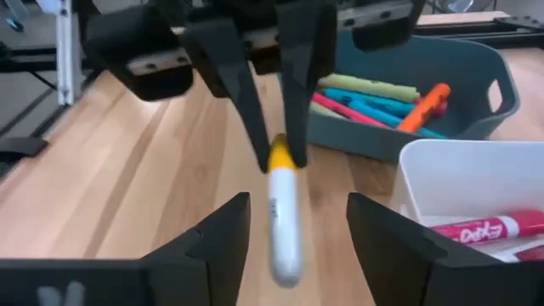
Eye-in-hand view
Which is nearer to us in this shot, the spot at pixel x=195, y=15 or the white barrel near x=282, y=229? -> the white barrel near x=282, y=229
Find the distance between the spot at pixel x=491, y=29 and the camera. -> about 472 millimetres
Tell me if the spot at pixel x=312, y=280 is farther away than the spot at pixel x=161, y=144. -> no
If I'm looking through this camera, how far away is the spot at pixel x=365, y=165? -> about 277 millimetres
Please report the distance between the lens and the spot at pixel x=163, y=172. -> about 283 millimetres
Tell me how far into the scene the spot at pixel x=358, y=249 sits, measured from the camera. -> about 95 millimetres
